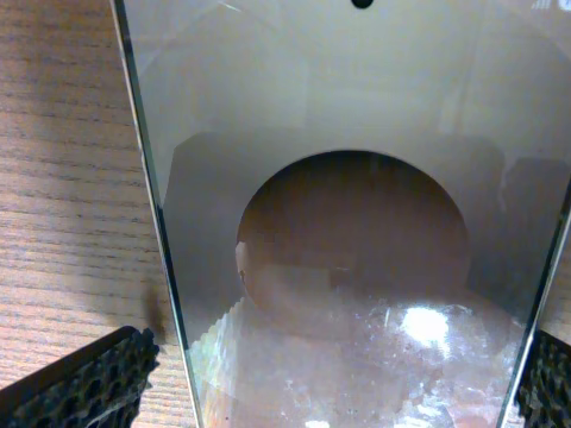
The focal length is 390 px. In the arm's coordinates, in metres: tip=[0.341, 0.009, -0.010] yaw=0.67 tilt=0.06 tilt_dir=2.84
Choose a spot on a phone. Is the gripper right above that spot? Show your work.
Phone: pixel (369, 130)
Going straight down, the gripper lands at: (330, 350)
Error right in the picture ≈ 0.007 m
Error up in the picture ≈ 0.056 m
Picture right, in the arm's axes = (cos(yaw), sin(yaw)) = (cos(0.67), sin(0.67)) = (0.784, 0.621)
Picture up, in the arm's axes = (-sin(yaw), cos(yaw)) = (-0.621, 0.784)
Move = error right × picture right + error up × picture up = 0.007 × (0.784, 0.621) + 0.056 × (-0.621, 0.784) = (-0.029, 0.048) m
Target = tip + move = (0.341, 0.009) + (-0.029, 0.048) = (0.312, 0.057) m
Length of the move = √((-0.029)² + 0.048²) = 0.056 m
Lined up (within 0.02 m)? 0.056 ≥ 0.02, so no
